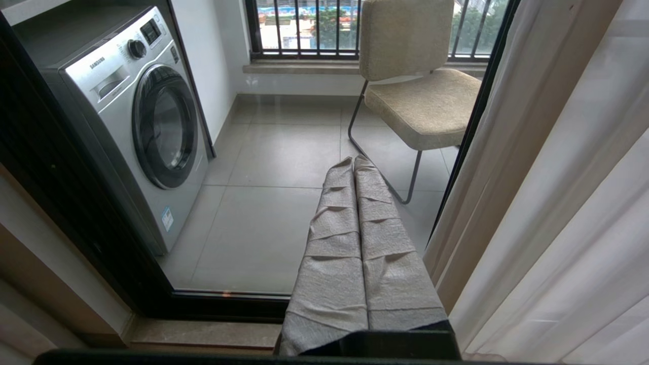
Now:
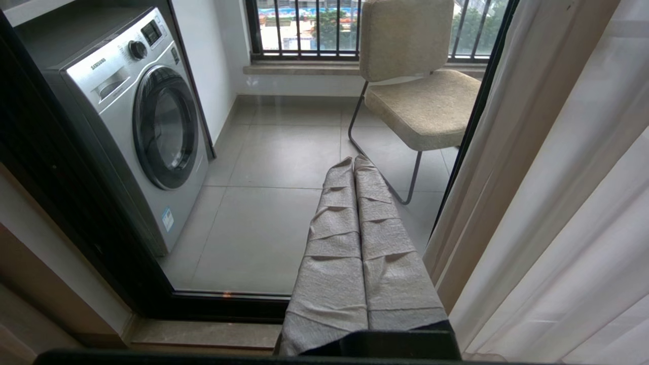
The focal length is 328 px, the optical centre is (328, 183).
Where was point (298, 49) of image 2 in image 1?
[298, 48]
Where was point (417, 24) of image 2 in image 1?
[417, 23]
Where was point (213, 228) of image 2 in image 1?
[213, 228]
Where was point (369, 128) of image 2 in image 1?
[369, 127]
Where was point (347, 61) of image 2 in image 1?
[347, 60]
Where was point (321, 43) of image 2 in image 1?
[320, 42]
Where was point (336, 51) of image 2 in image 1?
[336, 51]
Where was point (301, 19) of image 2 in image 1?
[301, 18]
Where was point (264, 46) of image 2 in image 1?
[264, 45]
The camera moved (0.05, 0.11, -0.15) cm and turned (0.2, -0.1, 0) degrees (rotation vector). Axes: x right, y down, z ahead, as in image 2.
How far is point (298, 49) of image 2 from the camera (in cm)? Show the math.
Same point in image 1: (298, 48)
Lens distortion: small
Without the rotation = (298, 48) rotated by (-0.2, 0.1, 0) degrees = (299, 49)
Disparity in x = 299 - 298 = 1 px, too small to triangulate
Depth by eye ~ 167.5 cm
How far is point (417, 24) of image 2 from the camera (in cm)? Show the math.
Same point in image 1: (417, 23)
Lens distortion: small
Without the rotation = (417, 23) rotated by (-0.2, 0.1, 0) degrees = (417, 24)
Disparity in x = 417 - 417 = 0 px, too small to triangulate
Depth by eye ~ 129.7 cm
